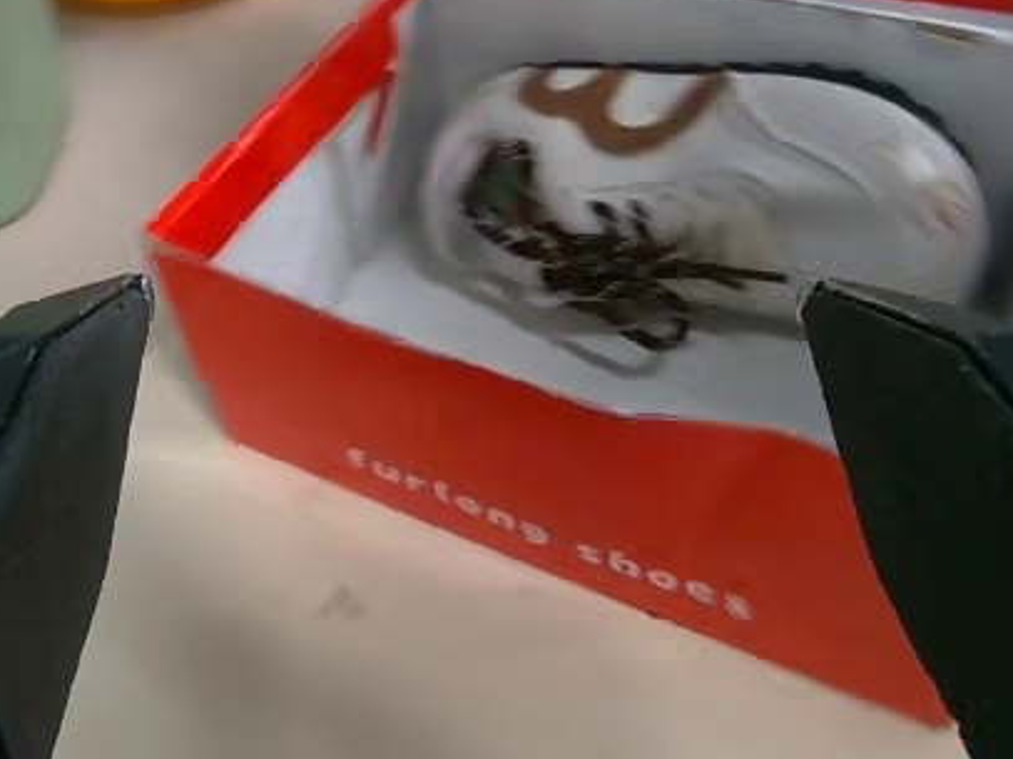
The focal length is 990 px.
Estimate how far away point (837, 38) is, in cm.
26.4
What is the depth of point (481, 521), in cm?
24.1
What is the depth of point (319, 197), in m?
0.291
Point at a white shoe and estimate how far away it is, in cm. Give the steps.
Location: (633, 197)
Edges: (421, 207), (984, 207)
Apparent size = 984 - 421 = 563 px
Physical size ≈ 15.1 cm
Depth = focal length * physical size / apparent size = 990 * 15.1 / 563 = 26.6 cm
